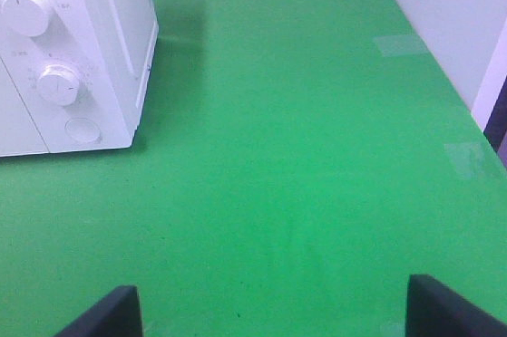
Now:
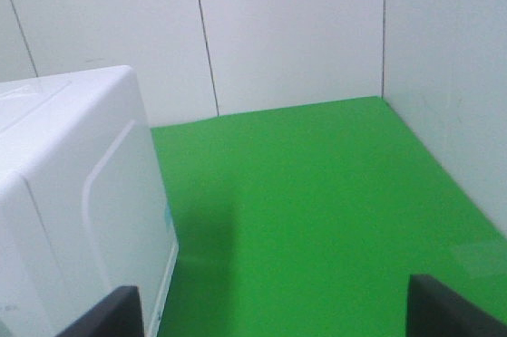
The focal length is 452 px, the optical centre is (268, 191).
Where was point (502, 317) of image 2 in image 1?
[397, 81]
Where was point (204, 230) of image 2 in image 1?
[179, 17]
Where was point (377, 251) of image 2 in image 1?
[319, 38]
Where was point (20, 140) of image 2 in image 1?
out of view
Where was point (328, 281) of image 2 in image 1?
[278, 56]
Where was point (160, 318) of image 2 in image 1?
[149, 69]
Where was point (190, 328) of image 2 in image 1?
[172, 81]
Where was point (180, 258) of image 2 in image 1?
[160, 37]
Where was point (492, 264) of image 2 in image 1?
[401, 49]
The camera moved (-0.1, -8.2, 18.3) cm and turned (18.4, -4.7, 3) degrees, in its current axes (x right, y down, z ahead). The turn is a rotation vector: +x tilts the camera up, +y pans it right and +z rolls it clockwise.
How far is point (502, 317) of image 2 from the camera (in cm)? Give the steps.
Same point in image 1: (397, 81)
Lens distortion: small
With the camera's turn undone = (397, 81) rotated by (-18.4, 4.7, -3) degrees = (432, 220)
Shift in y = 220 - 317 = -97 px
Pixels from centre = 220 - 191 = 29 px
Depth = (focal length * move down - pixels from centre * move ahead) / shift = (452 * (-8.2) - 29 * 18.3) / (-97) = (-3706.4 - 530.7) / (-97) = -4237.1 / (-97) = 43.7 cm
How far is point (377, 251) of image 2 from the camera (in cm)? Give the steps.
Same point in image 1: (319, 38)
Lens distortion: small
With the camera's turn undone = (319, 38) rotated by (-18.4, 4.7, -3) degrees = (349, 185)
Shift in y = 185 - 251 = -66 px
Pixels from centre = 185 - 191 = -6 px
Depth = (focal length * move down - pixels from centre * move ahead) / shift = (452 * (-8.2) - (-6) * 18.3) / (-66) = (-3706.4 - (-109.8)) / (-66) = -3596.6 / (-66) = 54.5 cm
